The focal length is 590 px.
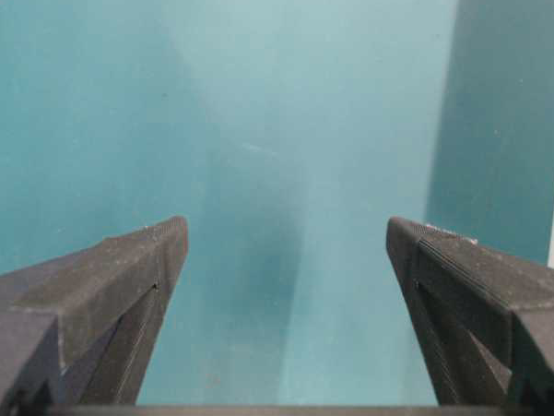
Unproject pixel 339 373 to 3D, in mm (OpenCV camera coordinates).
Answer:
(21, 56, 198)

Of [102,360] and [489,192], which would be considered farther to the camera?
[489,192]

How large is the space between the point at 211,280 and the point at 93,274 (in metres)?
0.108

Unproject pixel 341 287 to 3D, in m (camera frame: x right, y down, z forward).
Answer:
(0.022, 0.027, 0.202)

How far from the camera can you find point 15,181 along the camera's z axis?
8.11 inches

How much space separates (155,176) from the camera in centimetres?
20.7

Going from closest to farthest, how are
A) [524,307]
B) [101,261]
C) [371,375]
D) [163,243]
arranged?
[524,307], [101,261], [163,243], [371,375]

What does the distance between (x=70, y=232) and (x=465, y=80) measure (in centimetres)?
14.9

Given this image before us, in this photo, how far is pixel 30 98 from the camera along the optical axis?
8.23 inches

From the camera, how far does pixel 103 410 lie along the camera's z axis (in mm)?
69

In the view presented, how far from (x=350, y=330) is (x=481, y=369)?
0.092 meters

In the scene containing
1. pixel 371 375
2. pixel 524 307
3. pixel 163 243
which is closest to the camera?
pixel 524 307

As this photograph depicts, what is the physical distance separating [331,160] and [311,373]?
0.074m

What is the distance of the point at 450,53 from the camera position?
0.688ft

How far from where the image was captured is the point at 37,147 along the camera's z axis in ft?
0.680

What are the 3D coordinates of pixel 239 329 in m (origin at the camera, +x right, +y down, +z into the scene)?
(-0.013, 0.042, 0.201)

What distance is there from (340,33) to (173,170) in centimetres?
7.7

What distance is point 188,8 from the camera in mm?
213

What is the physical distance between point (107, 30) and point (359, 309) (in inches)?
5.27

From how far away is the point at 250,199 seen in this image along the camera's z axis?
20.6 centimetres

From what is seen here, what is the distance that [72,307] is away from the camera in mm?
82

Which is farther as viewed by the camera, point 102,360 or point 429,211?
point 429,211
